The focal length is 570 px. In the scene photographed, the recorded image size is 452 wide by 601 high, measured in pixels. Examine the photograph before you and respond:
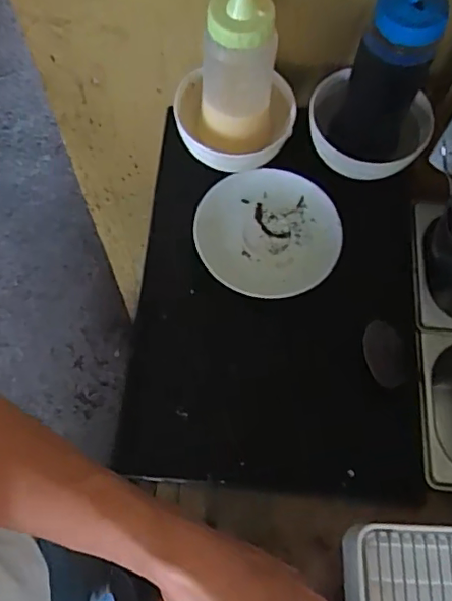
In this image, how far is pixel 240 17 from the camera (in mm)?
498

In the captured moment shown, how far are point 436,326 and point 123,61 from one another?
447 millimetres

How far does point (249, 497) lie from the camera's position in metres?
0.514

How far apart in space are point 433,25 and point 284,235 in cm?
23.4

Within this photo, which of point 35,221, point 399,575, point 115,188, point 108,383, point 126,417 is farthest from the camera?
point 35,221

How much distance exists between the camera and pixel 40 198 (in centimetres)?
150.5

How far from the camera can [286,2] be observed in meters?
0.564

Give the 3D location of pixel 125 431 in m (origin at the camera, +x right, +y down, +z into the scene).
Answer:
(-0.091, 0.119, 0.516)

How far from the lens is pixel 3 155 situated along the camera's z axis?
153.3 centimetres

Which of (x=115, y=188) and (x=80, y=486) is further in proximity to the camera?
(x=115, y=188)

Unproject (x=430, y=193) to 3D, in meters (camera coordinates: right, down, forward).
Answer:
(0.233, -0.122, 0.653)

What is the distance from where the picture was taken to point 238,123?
58.0 centimetres

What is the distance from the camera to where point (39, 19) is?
1.968ft

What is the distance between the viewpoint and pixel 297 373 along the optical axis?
551 millimetres

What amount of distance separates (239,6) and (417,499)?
1.515ft

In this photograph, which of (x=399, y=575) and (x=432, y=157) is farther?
(x=432, y=157)

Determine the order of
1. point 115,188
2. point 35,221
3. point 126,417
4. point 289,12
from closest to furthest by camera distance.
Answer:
point 126,417 → point 289,12 → point 115,188 → point 35,221

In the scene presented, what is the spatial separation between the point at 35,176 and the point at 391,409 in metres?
1.262

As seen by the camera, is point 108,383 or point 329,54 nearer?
point 329,54

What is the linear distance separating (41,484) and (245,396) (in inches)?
10.75

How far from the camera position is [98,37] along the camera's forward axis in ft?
1.989

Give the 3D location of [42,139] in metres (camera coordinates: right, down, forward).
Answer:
(-0.502, -0.439, 1.554)

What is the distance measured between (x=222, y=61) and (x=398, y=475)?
1.341 ft
